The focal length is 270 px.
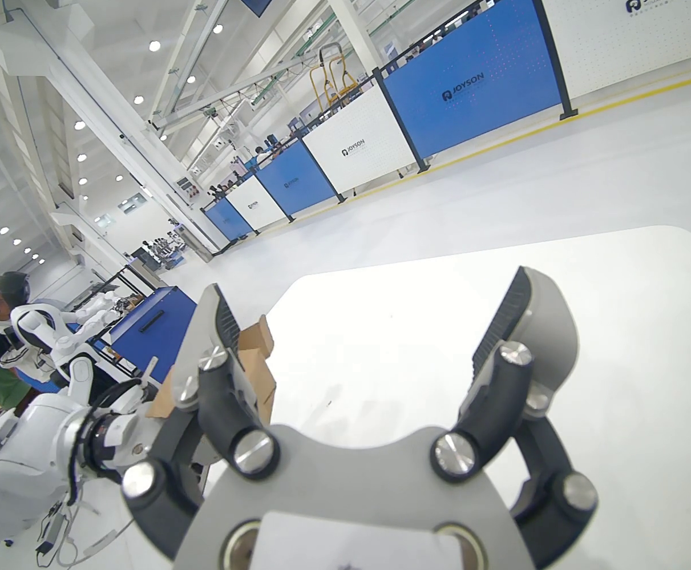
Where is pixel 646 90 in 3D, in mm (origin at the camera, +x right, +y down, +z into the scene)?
(2355, -1513, 1793)

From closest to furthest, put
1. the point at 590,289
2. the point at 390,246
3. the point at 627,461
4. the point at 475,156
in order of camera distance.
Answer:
the point at 627,461 < the point at 590,289 < the point at 390,246 < the point at 475,156

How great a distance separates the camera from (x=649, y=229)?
15.41 inches

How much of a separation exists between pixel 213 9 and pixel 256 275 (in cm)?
429.9

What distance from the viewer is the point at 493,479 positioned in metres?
0.295

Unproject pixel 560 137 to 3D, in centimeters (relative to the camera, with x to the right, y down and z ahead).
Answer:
(179.8, -122.5, 209.5)

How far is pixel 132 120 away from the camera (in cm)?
400.3

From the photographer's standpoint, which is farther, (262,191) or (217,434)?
(262,191)

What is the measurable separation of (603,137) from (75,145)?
7809mm

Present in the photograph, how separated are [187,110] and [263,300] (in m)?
4.521

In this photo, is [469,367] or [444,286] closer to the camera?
[469,367]

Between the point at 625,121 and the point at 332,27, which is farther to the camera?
the point at 332,27

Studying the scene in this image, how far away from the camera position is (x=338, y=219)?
149.14 inches

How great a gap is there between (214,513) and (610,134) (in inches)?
109.15

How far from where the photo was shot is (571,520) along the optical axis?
54 millimetres

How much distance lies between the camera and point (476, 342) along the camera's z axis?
428 millimetres

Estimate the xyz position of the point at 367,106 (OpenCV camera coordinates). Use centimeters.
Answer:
(31.0, -220.7, 323.5)

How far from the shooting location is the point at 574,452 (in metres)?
0.271

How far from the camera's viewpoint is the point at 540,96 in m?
2.254

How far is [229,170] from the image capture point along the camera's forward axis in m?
5.667

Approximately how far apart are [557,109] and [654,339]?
3.163 metres

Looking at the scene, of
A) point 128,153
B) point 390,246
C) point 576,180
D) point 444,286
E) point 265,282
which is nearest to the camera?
point 444,286

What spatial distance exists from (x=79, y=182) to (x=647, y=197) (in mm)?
8630
